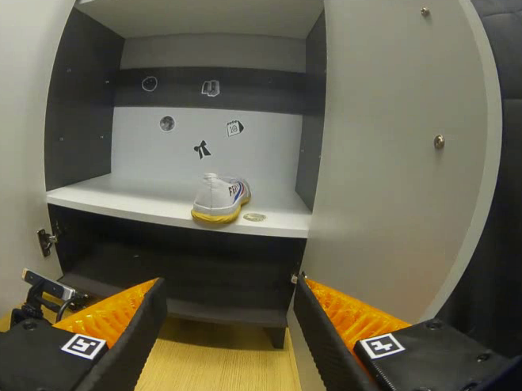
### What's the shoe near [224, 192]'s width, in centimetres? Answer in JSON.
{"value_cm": 6.9}

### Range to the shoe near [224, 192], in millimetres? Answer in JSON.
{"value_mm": 353}

